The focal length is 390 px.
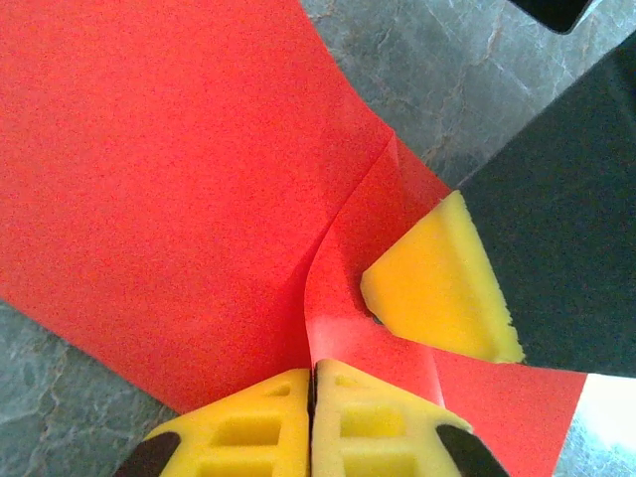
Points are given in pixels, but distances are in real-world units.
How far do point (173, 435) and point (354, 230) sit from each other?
0.066 m

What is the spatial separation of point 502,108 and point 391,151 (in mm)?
60

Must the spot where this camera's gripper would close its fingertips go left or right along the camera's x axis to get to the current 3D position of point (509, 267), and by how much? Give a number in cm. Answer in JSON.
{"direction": "right", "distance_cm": 3.5}

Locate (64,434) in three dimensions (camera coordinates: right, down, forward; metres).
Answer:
(-0.047, 0.037, 0.073)

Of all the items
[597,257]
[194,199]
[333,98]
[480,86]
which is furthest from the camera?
[480,86]

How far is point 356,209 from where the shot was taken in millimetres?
109

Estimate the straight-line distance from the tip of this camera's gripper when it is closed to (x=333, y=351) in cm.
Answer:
0.9

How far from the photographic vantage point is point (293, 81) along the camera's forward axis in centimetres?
10.7

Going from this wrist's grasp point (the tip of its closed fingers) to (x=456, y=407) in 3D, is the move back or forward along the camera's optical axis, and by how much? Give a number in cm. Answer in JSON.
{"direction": "forward", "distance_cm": 2.0}

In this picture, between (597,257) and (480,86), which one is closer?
(597,257)

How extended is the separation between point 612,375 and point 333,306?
0.190 ft

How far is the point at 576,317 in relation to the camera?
0.222 ft

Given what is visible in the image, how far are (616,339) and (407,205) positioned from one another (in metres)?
0.063

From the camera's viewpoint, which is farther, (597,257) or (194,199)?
(194,199)

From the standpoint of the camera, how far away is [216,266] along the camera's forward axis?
90 millimetres

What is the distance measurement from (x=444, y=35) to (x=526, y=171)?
0.092 m

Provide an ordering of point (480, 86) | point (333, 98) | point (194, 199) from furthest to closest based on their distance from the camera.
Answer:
point (480, 86) → point (333, 98) → point (194, 199)

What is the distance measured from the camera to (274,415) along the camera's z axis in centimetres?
7.0

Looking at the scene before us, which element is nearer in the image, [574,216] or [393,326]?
[574,216]

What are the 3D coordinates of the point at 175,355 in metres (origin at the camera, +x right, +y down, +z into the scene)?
(-0.029, 0.025, 0.083)

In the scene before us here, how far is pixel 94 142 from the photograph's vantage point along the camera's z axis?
0.273 ft

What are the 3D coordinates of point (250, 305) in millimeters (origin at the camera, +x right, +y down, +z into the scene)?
(-15, 15, 92)

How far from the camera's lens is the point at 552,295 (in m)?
0.069

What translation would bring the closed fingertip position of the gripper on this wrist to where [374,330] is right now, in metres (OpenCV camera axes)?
(0.015, -0.010, 0.011)

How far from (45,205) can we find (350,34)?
96mm

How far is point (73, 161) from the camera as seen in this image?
8.1cm

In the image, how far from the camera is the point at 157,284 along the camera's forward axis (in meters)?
0.084
